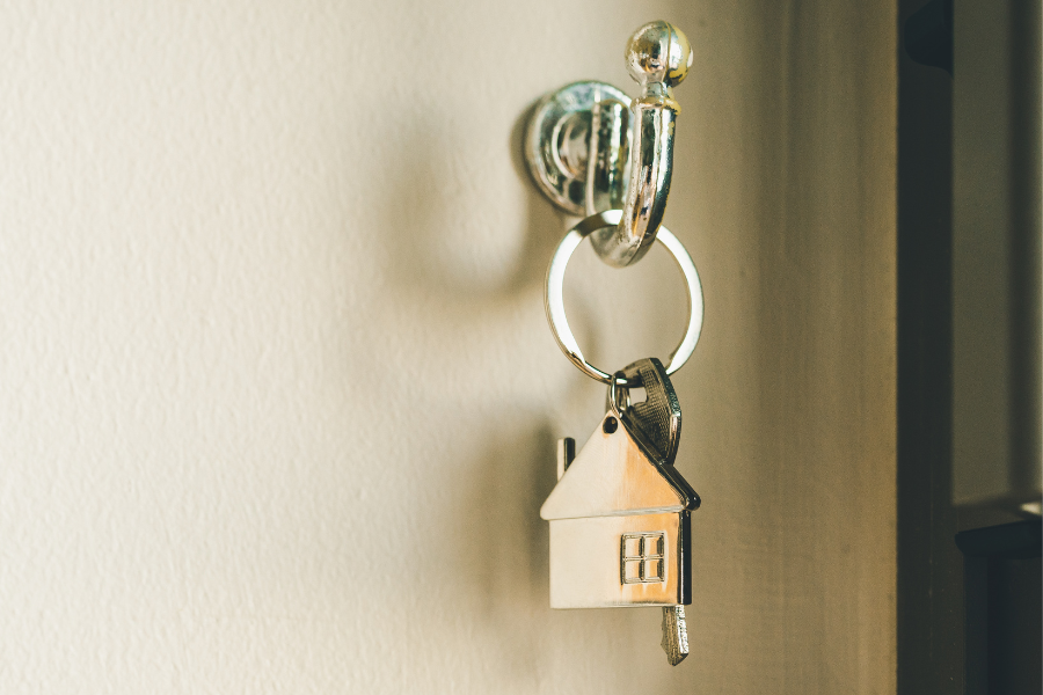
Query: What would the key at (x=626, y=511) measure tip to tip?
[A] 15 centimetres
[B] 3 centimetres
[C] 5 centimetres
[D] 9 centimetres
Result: C
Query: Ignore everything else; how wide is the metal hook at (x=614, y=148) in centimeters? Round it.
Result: 3 centimetres
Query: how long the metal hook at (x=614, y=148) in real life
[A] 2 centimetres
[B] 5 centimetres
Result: B
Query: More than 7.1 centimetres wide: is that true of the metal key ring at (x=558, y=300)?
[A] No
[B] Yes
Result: A
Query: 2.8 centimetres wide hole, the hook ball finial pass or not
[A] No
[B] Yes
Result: B
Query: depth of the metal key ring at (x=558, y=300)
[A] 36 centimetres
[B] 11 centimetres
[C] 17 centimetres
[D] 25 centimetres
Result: D
